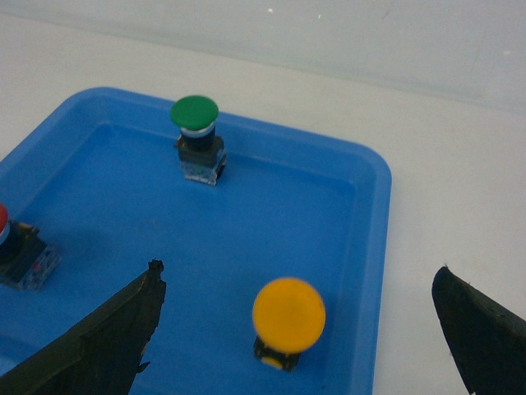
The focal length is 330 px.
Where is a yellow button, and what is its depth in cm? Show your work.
Location: (288, 321)
Opposite edges: (282, 278), (296, 353)
Apparent size = sqrt((296 - 282)**2 + (353 - 278)**2) = 76 px
Real size ~ 3.8 cm
Distance = focal length * real size / apparent size = 330 * 3.8 / 76 = 16.5 cm
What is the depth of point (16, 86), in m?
0.40
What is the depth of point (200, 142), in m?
0.27
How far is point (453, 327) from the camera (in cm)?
9.1
